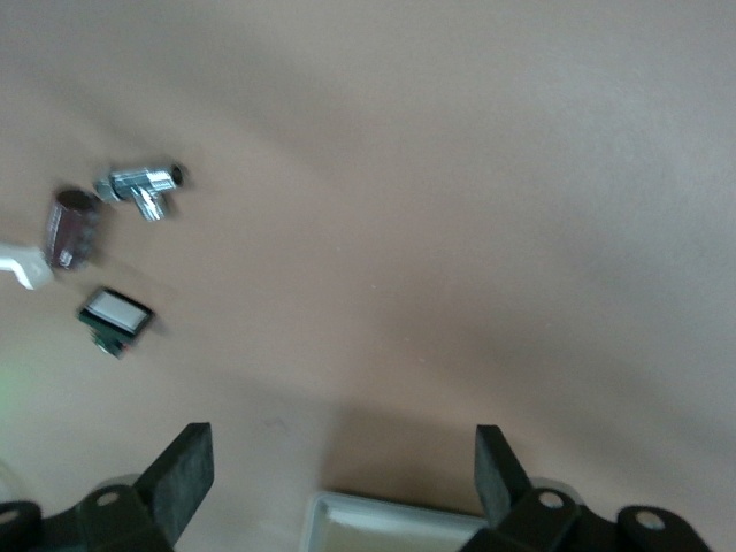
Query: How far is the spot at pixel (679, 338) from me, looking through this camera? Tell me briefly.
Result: Estimated at 36.0 centimeters.
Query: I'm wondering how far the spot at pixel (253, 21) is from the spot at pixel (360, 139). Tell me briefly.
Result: Somewhere around 9.6 centimeters.
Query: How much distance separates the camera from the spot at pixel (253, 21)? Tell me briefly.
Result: About 27.1 centimeters.
